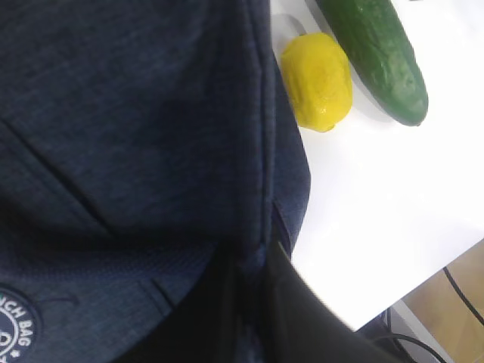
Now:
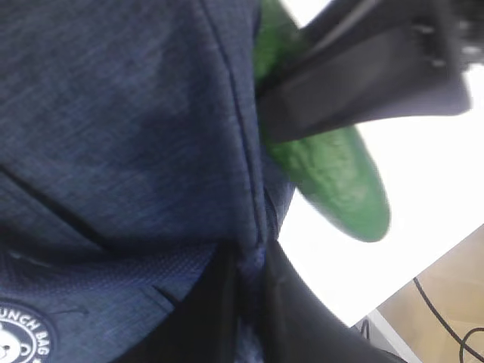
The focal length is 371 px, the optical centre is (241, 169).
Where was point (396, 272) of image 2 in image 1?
[430, 259]
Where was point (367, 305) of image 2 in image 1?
[398, 292]
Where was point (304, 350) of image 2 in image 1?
on the gripper
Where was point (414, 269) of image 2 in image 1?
[449, 256]
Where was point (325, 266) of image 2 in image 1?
[354, 250]
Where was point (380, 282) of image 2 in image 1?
[413, 269]
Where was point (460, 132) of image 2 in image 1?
out of view
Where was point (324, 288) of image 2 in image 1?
[352, 273]
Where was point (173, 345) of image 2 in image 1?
on the gripper
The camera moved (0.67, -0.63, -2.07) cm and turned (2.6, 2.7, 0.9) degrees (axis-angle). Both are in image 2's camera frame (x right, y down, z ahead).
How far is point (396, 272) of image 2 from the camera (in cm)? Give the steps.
Same point in image 1: (430, 259)
Lens distortion: small
Without the rotation = (430, 259) rotated by (-2.6, -2.7, -0.9) degrees = (412, 272)
Parallax in x = 412 - 396 = 16 px
Pixels from centre = 412 - 241 = 171 px
Depth = (focal length · move right - pixels from centre · move ahead) / parallax = (371 · 0.67 - 171 · (-2.07)) / 16 = (248.57 - (-353.97)) / 16 = 602.54 / 16 = 37.7 cm
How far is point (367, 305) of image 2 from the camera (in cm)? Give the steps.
Same point in image 1: (398, 292)
Lens distortion: small
Without the rotation = (398, 292) rotated by (-2.6, -2.7, -0.9) degrees = (382, 306)
Parallax in x = 382 - 367 = 15 px
Pixels from centre = 382 - 241 = 141 px
Depth = (focal length · move right - pixels from centre · move ahead) / parallax = (371 · 0.67 - 141 · (-2.07)) / 15 = (248.57 - (-291.87)) / 15 = 540.44 / 15 = 36.0 cm
